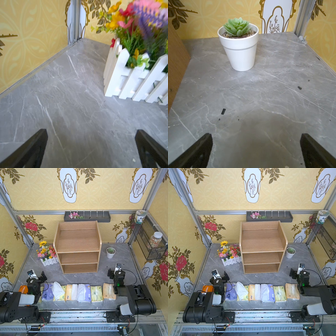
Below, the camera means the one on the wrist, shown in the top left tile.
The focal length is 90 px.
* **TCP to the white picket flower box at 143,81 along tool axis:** 0.120 m
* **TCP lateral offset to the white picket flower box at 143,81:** 0.118 m right
